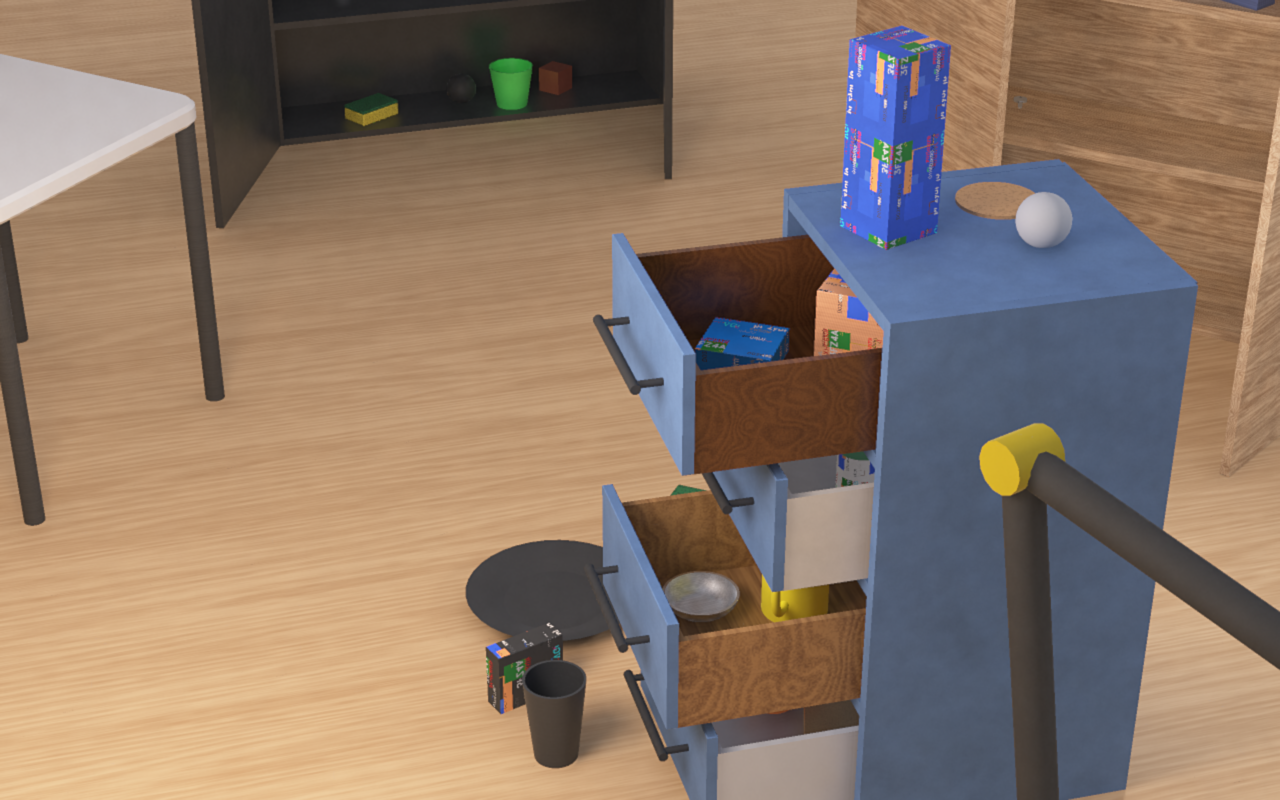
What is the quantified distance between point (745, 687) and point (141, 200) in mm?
1951

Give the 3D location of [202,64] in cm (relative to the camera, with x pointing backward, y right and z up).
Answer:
(-347.2, -71.6, 54.9)

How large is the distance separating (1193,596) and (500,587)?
3.544ft

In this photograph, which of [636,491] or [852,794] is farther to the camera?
[636,491]

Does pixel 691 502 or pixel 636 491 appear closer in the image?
pixel 691 502

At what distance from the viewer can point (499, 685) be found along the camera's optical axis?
2436 mm

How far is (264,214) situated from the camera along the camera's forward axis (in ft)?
12.048

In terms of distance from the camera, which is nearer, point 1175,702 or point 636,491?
point 1175,702

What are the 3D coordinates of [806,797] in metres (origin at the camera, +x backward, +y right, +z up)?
(-2.261, 0.177, -0.424)

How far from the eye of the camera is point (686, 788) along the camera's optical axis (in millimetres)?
2307

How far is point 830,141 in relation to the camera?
395.6cm

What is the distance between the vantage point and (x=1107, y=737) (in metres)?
2.295

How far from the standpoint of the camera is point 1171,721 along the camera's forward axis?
8.024 feet

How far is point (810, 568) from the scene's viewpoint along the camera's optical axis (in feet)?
6.936

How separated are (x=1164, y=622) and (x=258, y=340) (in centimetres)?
144.2

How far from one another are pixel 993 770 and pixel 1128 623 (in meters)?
0.217

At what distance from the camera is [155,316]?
3.336 m
